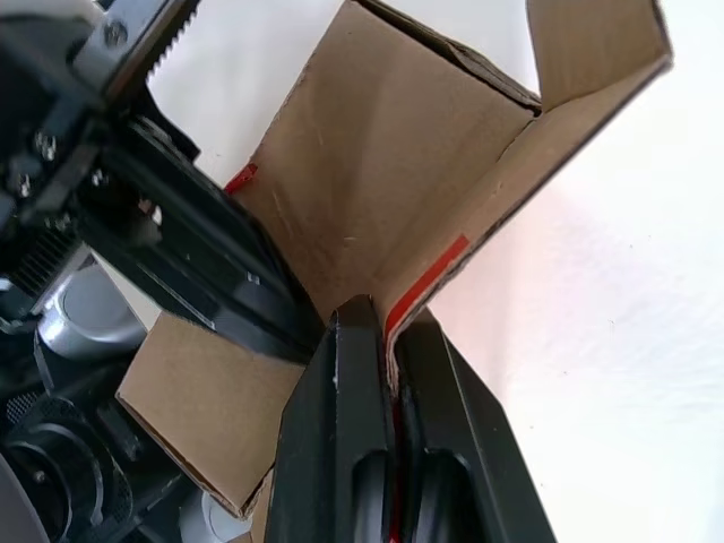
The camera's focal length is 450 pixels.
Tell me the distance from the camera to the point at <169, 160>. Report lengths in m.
0.107 metres
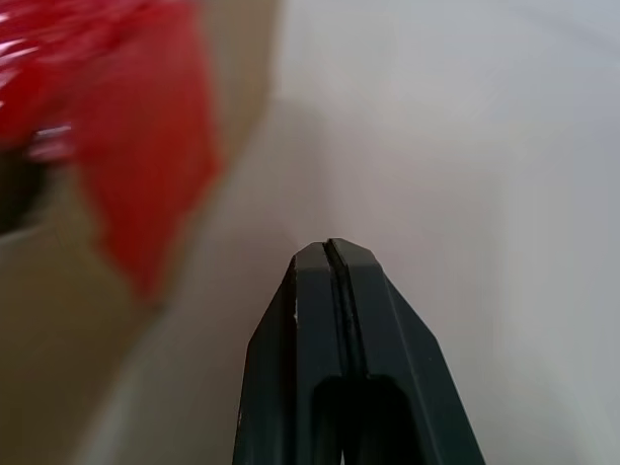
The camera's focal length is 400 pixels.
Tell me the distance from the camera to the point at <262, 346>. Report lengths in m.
0.065 metres
